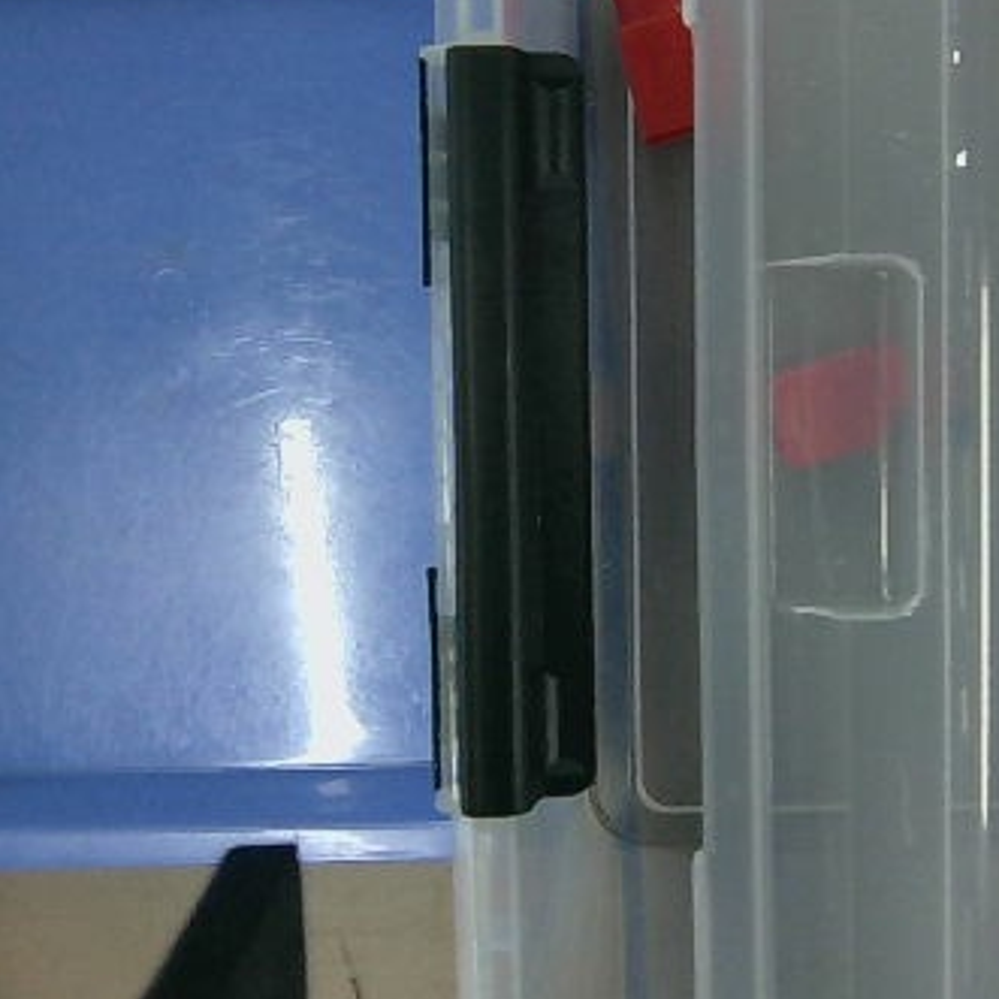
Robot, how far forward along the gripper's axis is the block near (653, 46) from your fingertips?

In the gripper's forward direction, the gap from the tips to the block near (653, 46) measures 0.308 metres.

